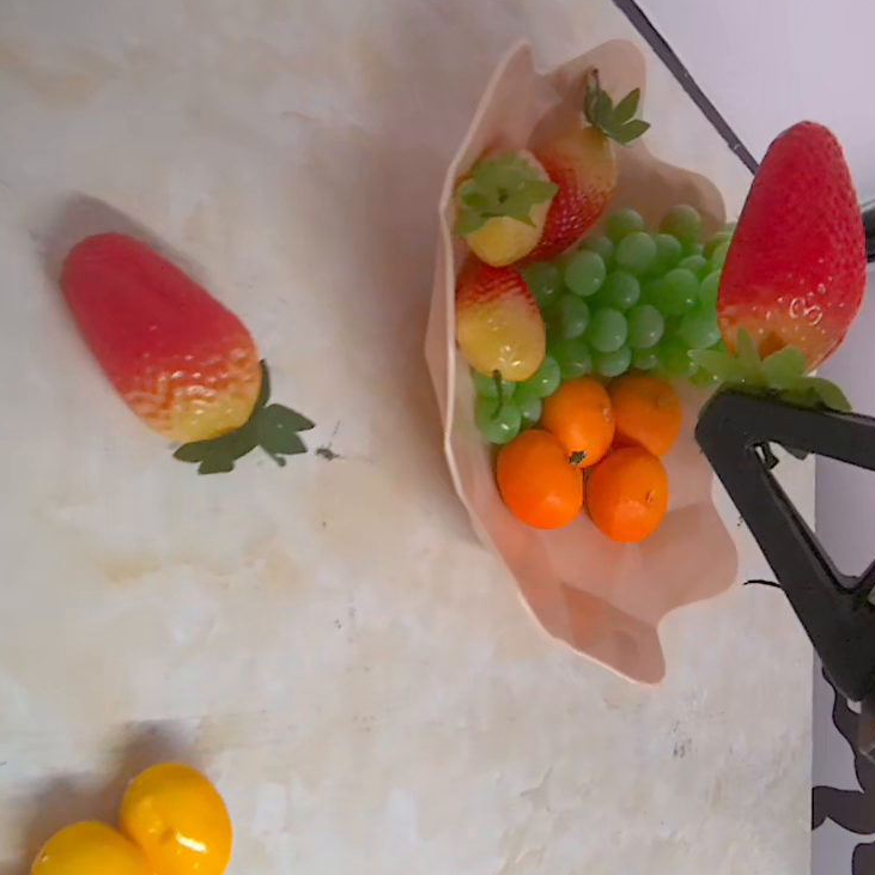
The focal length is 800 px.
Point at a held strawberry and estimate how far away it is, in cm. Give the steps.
Position in the image: (794, 242)
Edges: (773, 351), (836, 139)
Apparent span = √((836 - 773)² + (351 - 139)²) = 221 px
True span ≈ 5.5 cm
Depth = focal length × true span / apparent span = 800 × 5.5 / 221 = 19.9 cm
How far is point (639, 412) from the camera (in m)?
0.392
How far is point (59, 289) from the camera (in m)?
0.221
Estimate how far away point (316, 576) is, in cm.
28.9
